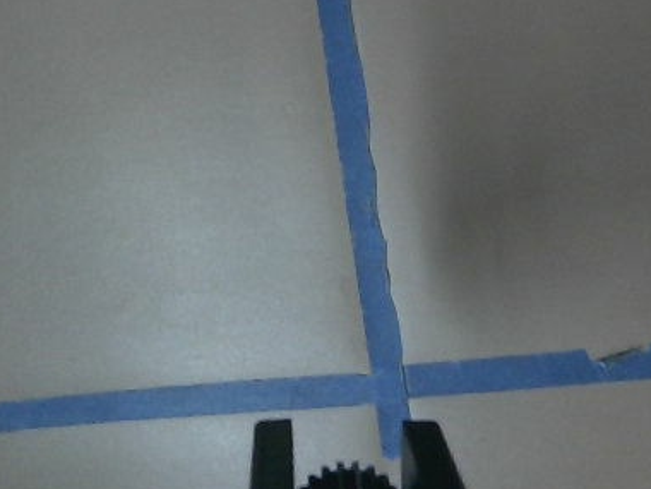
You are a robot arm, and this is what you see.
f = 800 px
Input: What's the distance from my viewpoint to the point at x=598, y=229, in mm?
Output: 217
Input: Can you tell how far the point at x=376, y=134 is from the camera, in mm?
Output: 220
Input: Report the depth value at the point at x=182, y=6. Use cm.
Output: 21.9
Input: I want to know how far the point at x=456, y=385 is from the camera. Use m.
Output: 0.232
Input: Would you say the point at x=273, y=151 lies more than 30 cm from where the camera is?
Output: no
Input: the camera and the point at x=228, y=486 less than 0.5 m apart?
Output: yes
